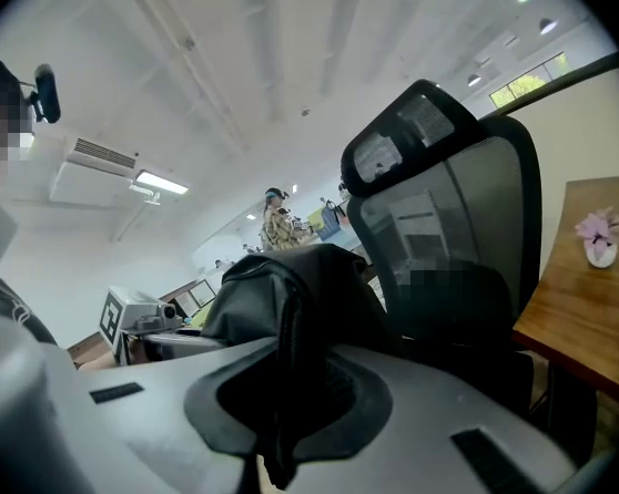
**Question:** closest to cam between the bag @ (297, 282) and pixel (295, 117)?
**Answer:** Closer: the bag @ (297, 282)

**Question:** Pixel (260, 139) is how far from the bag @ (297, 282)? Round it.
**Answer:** Looks like 4.0 m.

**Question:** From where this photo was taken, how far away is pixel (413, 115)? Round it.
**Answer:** 0.3 m from the camera.

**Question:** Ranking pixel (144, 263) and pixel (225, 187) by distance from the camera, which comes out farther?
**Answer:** pixel (225, 187)

